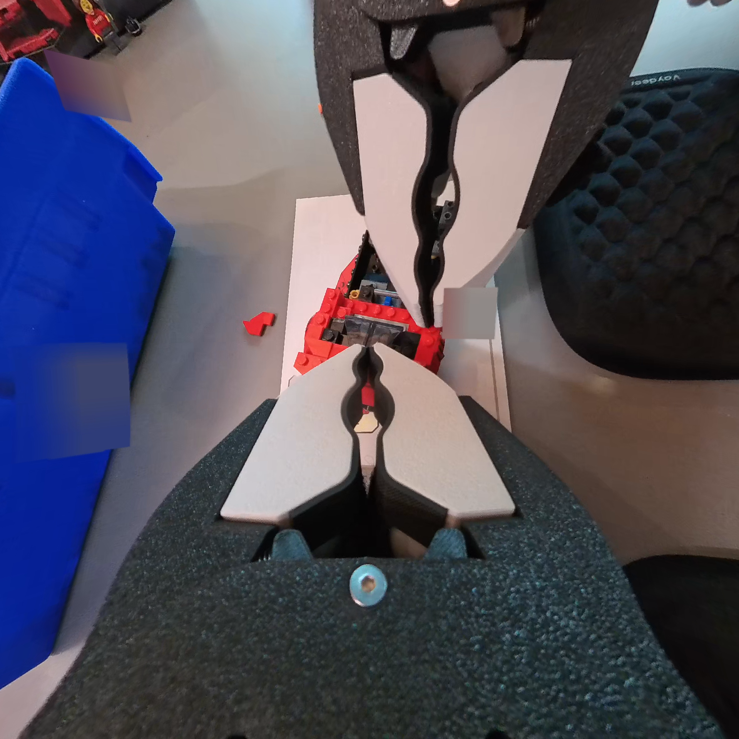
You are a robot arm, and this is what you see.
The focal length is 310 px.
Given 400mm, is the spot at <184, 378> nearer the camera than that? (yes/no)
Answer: yes
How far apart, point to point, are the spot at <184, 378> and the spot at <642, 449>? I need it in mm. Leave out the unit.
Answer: 255
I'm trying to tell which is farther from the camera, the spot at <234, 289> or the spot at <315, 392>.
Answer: spot at <234, 289>
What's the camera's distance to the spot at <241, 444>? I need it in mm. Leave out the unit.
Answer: 80
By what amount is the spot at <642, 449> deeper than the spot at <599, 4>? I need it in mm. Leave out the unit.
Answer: 72
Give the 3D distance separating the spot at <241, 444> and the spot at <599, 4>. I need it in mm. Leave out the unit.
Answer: 136
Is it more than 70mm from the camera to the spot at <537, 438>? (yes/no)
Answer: yes
